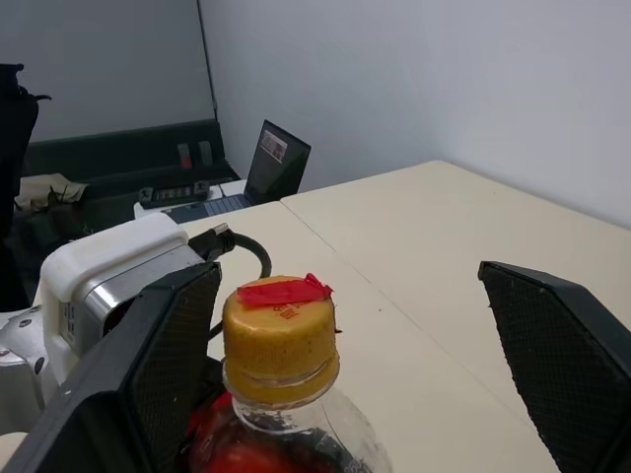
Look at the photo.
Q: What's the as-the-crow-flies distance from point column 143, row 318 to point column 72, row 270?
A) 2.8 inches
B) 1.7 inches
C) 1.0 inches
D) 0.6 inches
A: A) 2.8 inches
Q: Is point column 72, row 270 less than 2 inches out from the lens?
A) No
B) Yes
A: A) No
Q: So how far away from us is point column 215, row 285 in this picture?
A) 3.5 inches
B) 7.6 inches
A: A) 3.5 inches
